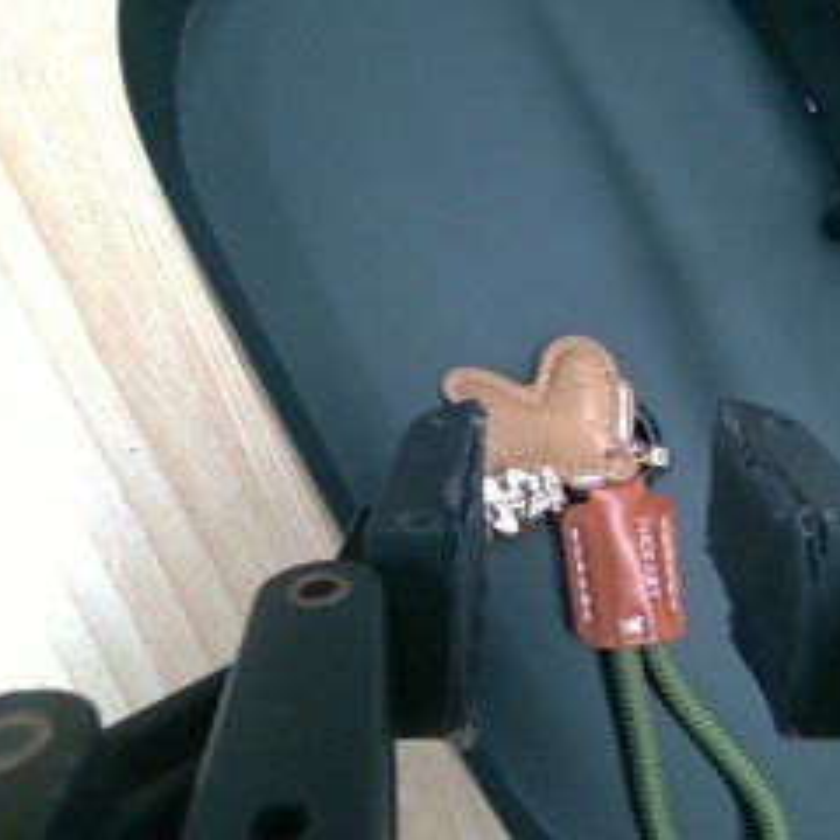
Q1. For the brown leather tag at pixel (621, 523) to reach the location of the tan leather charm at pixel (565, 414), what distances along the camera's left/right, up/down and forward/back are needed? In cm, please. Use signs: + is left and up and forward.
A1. (1.2, 2.4, 0.5)

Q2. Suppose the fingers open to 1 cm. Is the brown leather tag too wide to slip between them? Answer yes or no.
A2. yes

